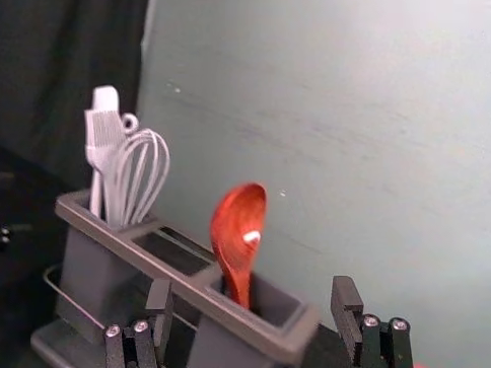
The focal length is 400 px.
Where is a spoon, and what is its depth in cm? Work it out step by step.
Location: (237, 238)
Edges: (226, 287), (243, 185)
Span in the image = √((243 − 226)² + (287 − 185)²) = 103 px
Real span ≈ 8.1 cm
Depth = focal length × real span / span in the image = 400 × 8.1 / 103 = 31.5 cm
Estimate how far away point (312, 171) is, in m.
0.830
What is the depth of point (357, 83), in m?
0.767
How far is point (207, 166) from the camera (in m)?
0.949
